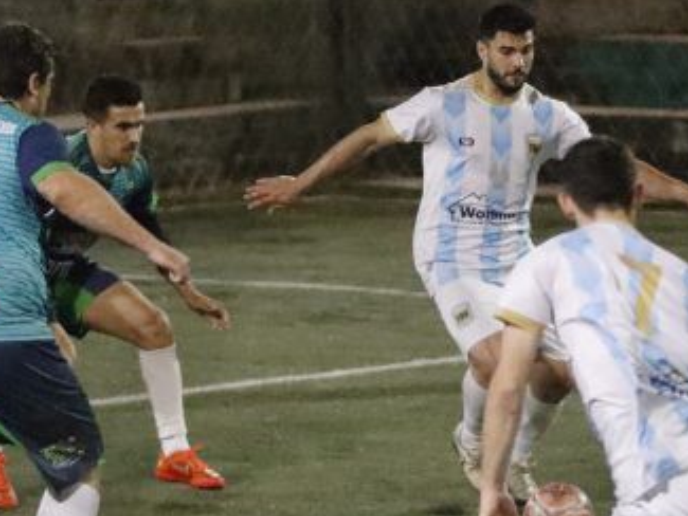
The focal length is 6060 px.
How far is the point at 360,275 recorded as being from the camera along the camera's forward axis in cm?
3484

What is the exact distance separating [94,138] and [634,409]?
802 cm

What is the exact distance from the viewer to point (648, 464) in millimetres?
14193

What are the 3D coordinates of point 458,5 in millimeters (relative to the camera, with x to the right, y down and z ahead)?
(860, -1903, 45583)

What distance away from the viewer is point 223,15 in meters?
45.0

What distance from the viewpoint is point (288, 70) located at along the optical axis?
150 feet

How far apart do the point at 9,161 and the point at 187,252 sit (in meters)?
20.0

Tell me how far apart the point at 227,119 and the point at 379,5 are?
229cm

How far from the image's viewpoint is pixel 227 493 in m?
22.7

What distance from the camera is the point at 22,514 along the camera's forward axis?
72.2 ft

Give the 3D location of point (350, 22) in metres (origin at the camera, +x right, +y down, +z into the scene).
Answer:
(0.05, -1.77, 45.39)

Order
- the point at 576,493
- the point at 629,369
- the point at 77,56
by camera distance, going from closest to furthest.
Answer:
the point at 629,369 → the point at 576,493 → the point at 77,56

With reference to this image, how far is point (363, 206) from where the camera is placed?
41.9 metres

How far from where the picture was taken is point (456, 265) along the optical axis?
2230 centimetres

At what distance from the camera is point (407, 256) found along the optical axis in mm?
36565

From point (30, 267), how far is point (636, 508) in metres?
3.60

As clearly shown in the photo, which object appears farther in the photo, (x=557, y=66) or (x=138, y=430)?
(x=557, y=66)

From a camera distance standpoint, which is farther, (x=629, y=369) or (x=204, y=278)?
(x=204, y=278)

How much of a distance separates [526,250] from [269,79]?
23.0 metres

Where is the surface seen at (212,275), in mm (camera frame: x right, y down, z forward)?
(-759, 104, 35031)

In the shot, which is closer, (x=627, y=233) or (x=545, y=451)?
(x=627, y=233)

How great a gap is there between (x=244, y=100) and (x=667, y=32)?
3.19 metres

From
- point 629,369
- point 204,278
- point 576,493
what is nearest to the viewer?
point 629,369
